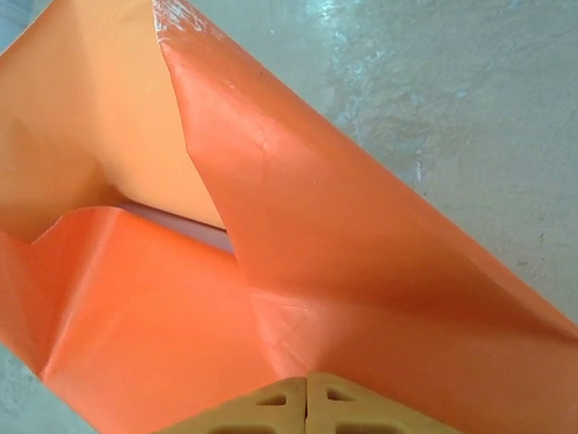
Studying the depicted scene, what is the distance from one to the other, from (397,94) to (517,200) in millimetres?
93

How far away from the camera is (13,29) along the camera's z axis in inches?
24.44

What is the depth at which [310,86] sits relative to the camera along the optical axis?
305 millimetres

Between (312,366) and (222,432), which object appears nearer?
(222,432)

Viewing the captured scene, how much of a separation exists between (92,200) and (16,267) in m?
0.027

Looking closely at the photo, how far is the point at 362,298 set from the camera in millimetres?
88

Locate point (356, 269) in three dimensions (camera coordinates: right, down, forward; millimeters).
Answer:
(13, 10, 86)

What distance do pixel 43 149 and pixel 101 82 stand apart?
2.6 cm

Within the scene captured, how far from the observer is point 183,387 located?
0.118m

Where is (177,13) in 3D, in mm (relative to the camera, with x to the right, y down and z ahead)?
(-20, -36, 83)

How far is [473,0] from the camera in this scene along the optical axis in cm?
24.7

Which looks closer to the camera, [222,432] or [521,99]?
[222,432]

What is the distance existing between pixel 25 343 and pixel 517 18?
0.259 meters

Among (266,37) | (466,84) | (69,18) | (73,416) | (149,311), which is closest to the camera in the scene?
(69,18)

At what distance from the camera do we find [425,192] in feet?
0.802

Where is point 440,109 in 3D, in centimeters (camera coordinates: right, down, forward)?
(8.3, -5.9, 24.7)

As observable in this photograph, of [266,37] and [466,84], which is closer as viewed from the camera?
[466,84]

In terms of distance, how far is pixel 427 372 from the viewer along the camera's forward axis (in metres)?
0.082

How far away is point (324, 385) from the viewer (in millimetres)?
84

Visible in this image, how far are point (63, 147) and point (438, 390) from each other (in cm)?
10.2

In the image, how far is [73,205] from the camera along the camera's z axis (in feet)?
0.423

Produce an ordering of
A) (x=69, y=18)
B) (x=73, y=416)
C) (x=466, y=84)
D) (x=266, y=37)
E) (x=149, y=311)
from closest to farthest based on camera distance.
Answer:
(x=69, y=18) < (x=149, y=311) < (x=466, y=84) < (x=266, y=37) < (x=73, y=416)
